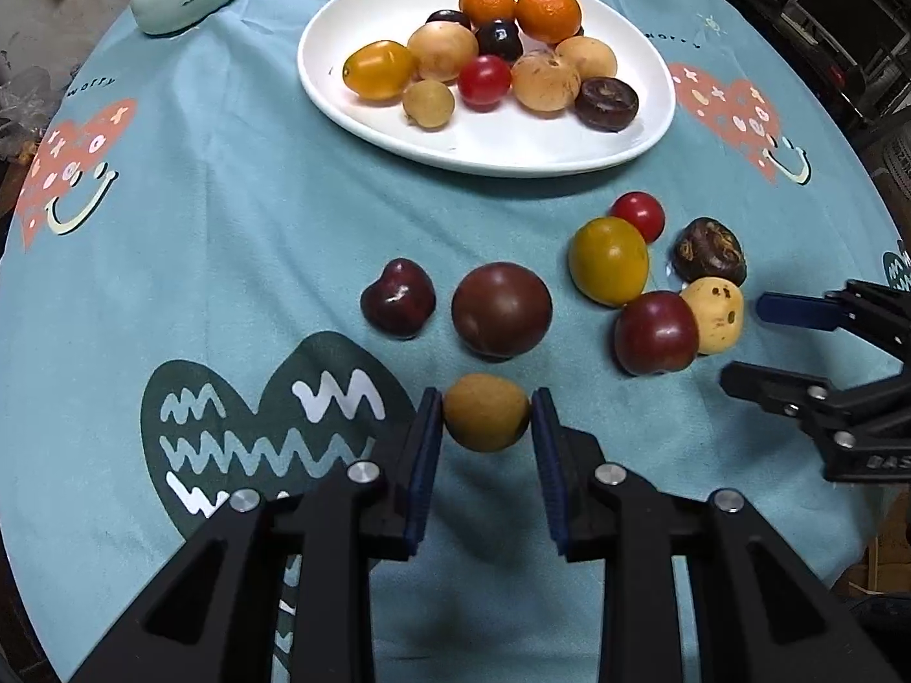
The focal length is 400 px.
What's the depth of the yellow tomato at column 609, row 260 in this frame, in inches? Approx. 6.6 in.
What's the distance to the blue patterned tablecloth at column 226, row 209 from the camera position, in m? Approx. 0.176 m.
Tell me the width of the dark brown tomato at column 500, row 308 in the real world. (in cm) Approx. 4.0 cm.
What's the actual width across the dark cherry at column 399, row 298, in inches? Approx. 1.0 in.
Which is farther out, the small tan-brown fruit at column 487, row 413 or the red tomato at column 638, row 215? The red tomato.
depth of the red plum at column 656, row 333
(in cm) Approx. 15.3 cm.
